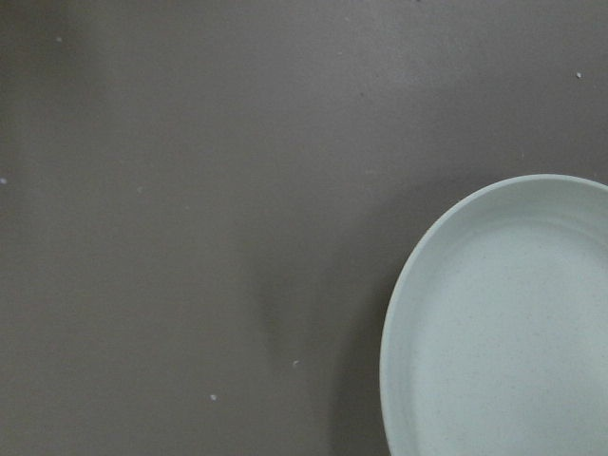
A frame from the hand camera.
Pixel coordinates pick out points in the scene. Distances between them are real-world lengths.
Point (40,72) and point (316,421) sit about 9.0 inches from each other.
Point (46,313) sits 8.1 inches from the camera.
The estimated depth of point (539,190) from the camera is 9.1 inches.
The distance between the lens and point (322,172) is 9.7 inches.
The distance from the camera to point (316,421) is 8.5 inches.
